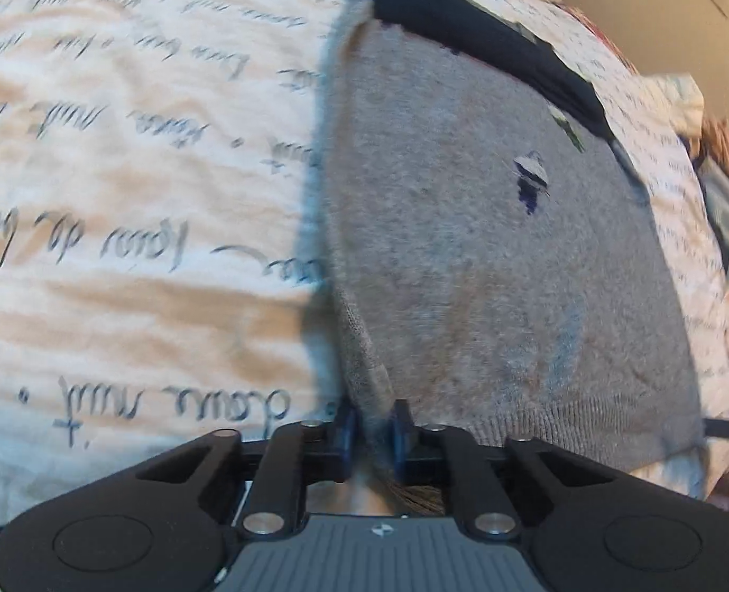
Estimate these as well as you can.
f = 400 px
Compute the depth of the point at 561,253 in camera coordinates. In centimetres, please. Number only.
25.9

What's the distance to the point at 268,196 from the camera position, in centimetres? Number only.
17.2

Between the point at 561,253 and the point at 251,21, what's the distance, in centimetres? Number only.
27.3

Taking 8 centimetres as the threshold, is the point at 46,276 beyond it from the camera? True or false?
True.

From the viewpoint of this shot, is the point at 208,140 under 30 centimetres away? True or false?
True.

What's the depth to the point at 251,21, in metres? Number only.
0.214

